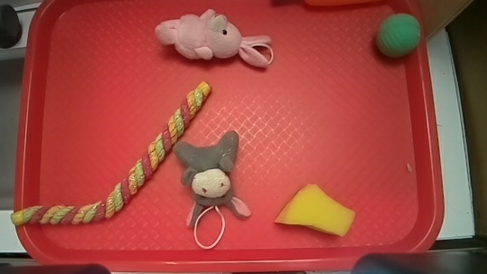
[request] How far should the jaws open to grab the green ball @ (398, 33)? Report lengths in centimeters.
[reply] 4.2 centimeters.
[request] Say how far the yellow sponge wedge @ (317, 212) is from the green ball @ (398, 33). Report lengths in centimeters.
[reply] 19.8 centimeters.
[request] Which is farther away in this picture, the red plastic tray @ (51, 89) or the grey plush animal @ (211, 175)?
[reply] The red plastic tray.
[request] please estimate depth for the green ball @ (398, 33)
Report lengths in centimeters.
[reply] 28.6 centimeters.
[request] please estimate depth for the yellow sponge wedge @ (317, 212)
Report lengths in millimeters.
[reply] 273 millimeters.
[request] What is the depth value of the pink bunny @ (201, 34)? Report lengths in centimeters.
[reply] 29.0 centimeters.
